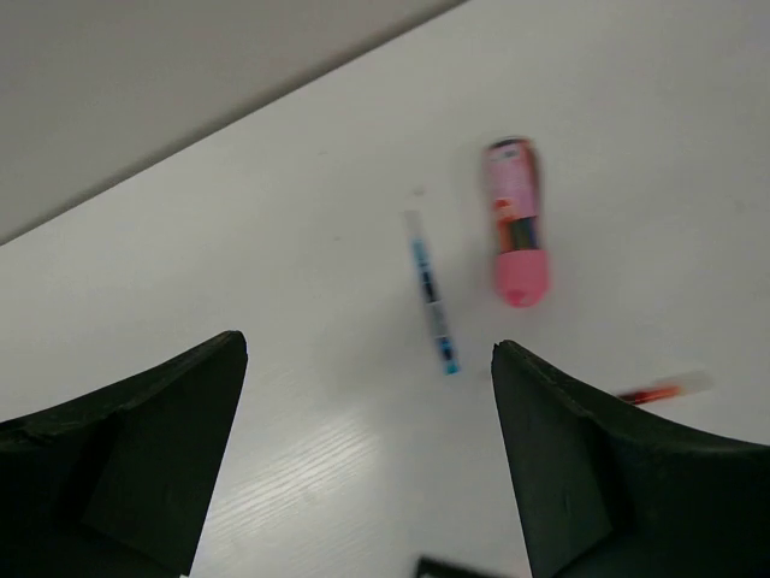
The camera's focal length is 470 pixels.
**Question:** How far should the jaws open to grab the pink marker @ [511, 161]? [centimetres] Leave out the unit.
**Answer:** 3.2

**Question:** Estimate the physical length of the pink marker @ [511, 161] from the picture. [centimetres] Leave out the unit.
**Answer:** 14.0

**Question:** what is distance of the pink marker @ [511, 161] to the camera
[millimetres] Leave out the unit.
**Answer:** 386

